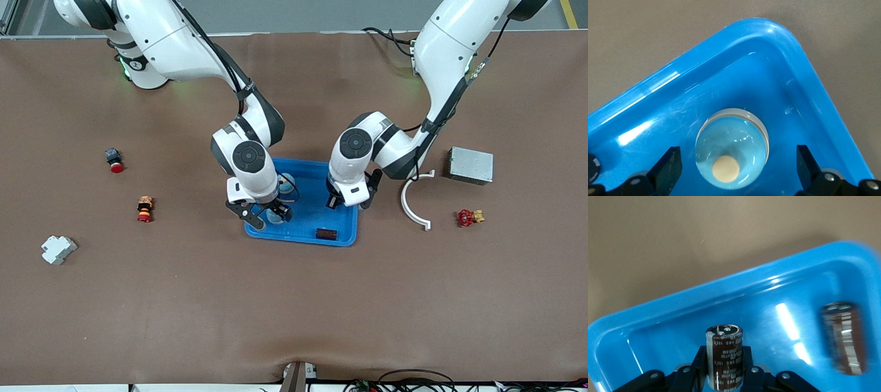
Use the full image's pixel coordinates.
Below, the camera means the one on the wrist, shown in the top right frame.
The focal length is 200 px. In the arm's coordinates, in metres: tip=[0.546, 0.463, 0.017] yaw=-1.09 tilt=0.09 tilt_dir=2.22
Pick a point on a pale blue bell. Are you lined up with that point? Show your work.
Pale blue bell: pixel (732, 147)
Going straight down, the gripper lands at: (738, 149)
Offset right in the picture ~ -0.001 m
Offset up in the picture ~ 0.012 m
Picture right, in the arm's axes = (cos(yaw), sin(yaw)) = (cos(-1.09), sin(-1.09)) = (0.462, -0.887)
Picture up, in the arm's axes = (-sin(yaw), cos(yaw)) = (0.887, 0.462)
Move = offset right * picture right + offset up * picture up = -0.001 * (0.462, -0.887) + 0.012 * (0.887, 0.462) = (0.010, 0.006) m
New position = tip + move = (0.546, 0.463) + (0.010, 0.006) = (0.556, 0.469) m
Length of the move = sqrt(0.010**2 + 0.006**2) = 0.012 m
Lined up (within 0.02 m)? 0.012 < 0.02, so yes
